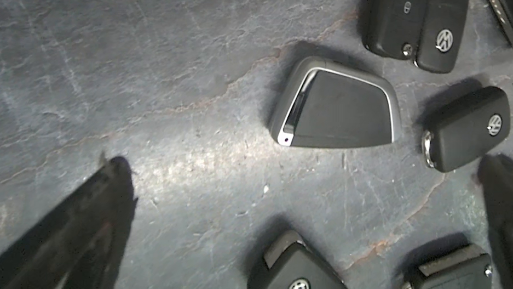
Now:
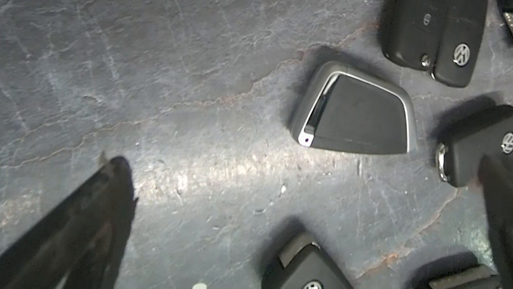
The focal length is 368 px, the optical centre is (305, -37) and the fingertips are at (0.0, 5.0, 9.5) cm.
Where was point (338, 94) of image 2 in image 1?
[317, 91]
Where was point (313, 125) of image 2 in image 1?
[293, 124]
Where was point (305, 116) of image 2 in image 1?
[284, 115]
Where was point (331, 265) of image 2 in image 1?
[318, 262]
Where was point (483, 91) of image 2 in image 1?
[469, 74]
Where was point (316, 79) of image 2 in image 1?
[294, 76]
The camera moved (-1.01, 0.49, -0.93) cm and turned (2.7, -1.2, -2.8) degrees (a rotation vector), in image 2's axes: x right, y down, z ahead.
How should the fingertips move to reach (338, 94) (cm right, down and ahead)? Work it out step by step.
Match in image 1: (317, 91)
Lens distortion: small
Without the rotation = (317, 91) rotated by (-2.7, 1.2, 2.8) degrees = (318, 112)
Shift in x = 318 - 338 = -20 px
Pixels from centre = 318 - 305 = 13 px
Depth = (focal length · move right - pixels from centre · move ahead) / shift = (368 · (-1.01) - 13 · (-0.93)) / (-20) = (-371.68 - (-12.09)) / (-20) = -359.59 / (-20) = 18.0 cm
Right of the camera ≈ 1.6 cm
Down from the camera ≈ 6.0 cm
From the fingertips = (right, down, depth) - fingertips = (1.6, 6.0, 18.0) - (0.0, 5.0, 9.5) = (1.6, 1.0, 8.5) cm
If I closed now, would that point be between the fingertips? no
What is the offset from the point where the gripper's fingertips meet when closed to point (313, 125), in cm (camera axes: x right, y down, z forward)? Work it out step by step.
Match in image 1: (293, 124)
Lens distortion: small
Without the rotation = (293, 124) rotated by (-2.7, 1.2, 2.8) degrees = (292, 144)
Shift in x = 292 - 313 = -21 px
Pixels from centre = 292 - 305 = -13 px
Depth = (focal length · move right - pixels from centre · move ahead) / shift = (368 · (-1.01) - (-13) · (-0.93)) / (-21) = (-371.68 - 12.09) / (-21) = -383.77 / (-21) = 18.3 cm
Right of the camera ≈ 0.4 cm
Down from the camera ≈ 7.6 cm
From the fingertips = (right, down, depth) - fingertips = (0.4, 7.6, 18.3) - (0.0, 5.0, 9.5) = (0.4, 2.6, 8.8) cm
If I closed now, would that point be between the fingertips? no
